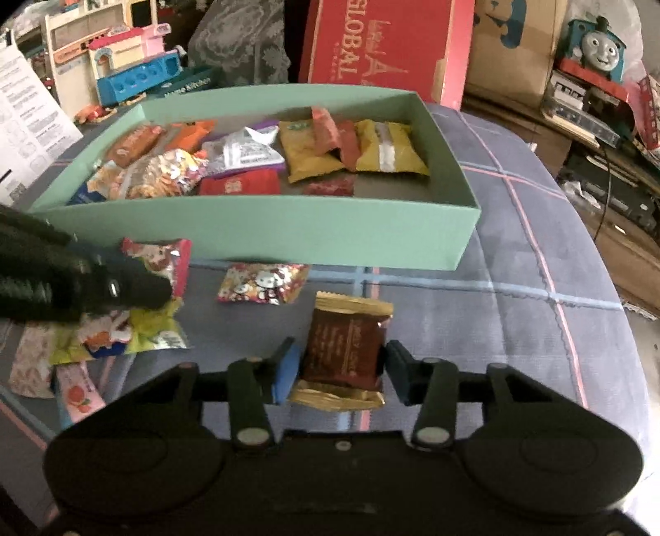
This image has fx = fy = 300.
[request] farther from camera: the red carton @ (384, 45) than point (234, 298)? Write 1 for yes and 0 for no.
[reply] 1
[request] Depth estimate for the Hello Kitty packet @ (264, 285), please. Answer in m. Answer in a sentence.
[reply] From the viewpoint of this photo, the Hello Kitty packet @ (264, 285) is 0.188 meters away.
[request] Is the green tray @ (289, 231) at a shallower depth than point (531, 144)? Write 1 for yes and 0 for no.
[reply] 1
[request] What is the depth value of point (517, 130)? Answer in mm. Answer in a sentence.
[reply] Point (517, 130) appears at a camera distance of 560 millimeters.
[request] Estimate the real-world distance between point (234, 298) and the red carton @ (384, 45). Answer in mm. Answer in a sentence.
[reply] The distance of point (234, 298) from the red carton @ (384, 45) is about 572 millimeters.
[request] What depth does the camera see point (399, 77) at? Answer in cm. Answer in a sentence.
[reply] Relative to the camera, point (399, 77) sits at a depth of 51.1 centimeters.
